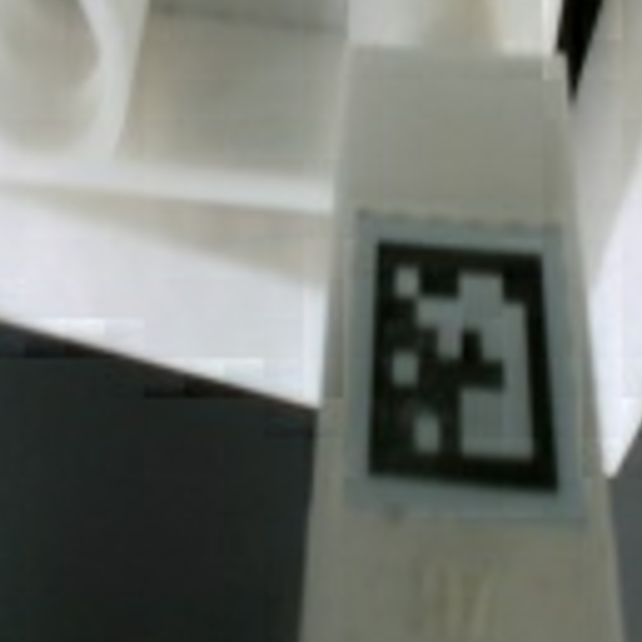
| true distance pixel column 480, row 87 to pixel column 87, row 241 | 0.08 metres |
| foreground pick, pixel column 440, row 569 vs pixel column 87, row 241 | Pixel column 440, row 569 |
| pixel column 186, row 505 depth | 0.23 metres |
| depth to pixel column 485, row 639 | 0.07 metres |
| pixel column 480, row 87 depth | 0.11 metres |
